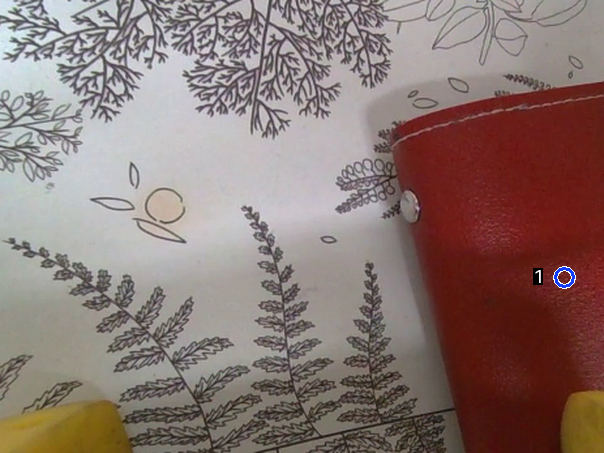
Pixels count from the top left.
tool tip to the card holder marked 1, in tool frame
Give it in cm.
right by 4.0 cm; up by 2.0 cm; forward by 1.5 cm
